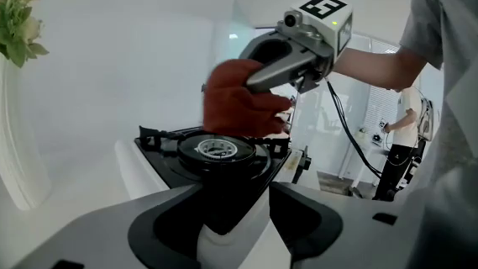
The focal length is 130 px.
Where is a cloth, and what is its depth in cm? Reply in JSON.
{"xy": [233, 111], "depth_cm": 14.2}
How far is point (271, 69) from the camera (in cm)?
14.6
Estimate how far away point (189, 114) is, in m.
1.191
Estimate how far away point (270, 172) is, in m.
0.162
